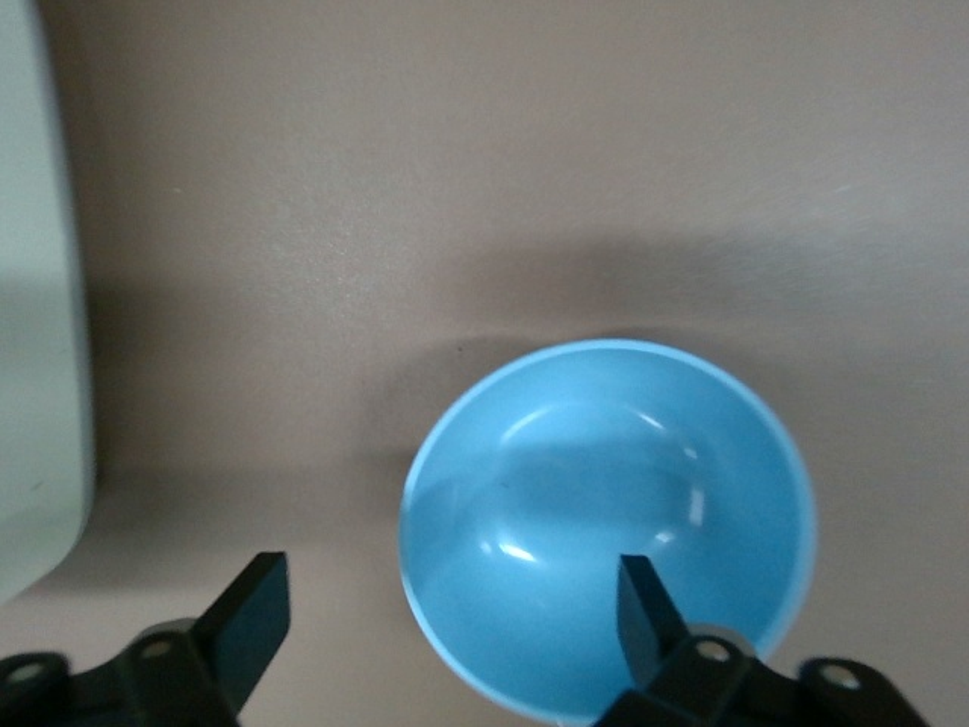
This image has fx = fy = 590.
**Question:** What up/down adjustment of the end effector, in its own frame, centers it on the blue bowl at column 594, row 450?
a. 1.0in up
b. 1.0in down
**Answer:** a.

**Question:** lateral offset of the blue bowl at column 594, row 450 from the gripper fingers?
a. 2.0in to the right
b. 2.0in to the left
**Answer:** a.

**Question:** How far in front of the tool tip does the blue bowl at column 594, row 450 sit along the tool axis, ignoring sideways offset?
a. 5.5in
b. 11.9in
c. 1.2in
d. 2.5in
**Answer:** d.

